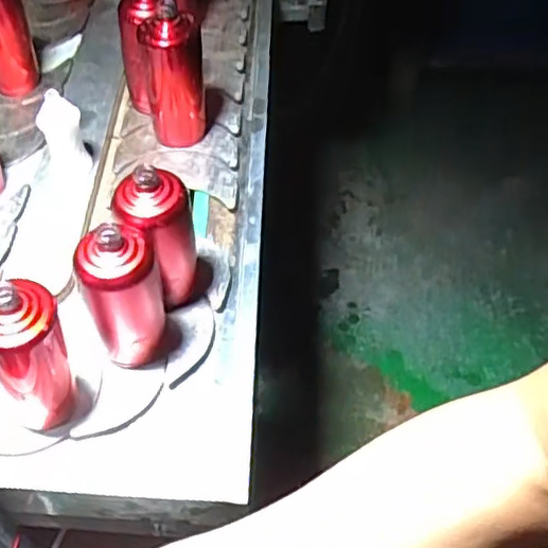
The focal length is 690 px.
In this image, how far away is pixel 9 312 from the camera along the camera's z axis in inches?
24.06

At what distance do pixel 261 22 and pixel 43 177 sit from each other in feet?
1.870

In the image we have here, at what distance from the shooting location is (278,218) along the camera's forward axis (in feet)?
6.411

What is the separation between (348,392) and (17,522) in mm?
927

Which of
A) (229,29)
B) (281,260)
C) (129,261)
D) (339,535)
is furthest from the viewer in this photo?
(281,260)

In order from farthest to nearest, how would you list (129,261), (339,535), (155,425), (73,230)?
(73,230)
(155,425)
(129,261)
(339,535)

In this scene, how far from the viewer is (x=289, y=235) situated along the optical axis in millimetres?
1909

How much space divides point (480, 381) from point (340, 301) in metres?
0.370

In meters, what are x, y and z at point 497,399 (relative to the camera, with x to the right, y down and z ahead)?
(0.112, 0.064, 0.364)

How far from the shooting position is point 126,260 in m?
0.666

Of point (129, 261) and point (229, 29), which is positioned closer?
point (129, 261)

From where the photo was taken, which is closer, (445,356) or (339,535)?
(339,535)

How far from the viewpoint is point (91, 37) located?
4.143 feet

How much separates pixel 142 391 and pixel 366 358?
93.2cm

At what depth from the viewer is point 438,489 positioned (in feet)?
1.141

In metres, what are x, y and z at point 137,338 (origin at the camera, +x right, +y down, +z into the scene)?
(-0.153, 0.073, 0.764)

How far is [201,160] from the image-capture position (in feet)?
3.336

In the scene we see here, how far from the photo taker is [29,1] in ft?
4.532

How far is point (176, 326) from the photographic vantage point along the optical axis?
0.807 meters

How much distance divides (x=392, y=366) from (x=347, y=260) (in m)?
0.333

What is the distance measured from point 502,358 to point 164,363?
3.441ft

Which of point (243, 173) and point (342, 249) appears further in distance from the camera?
point (342, 249)

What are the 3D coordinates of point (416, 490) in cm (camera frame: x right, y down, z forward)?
(7.1, 10.9, 35.2)
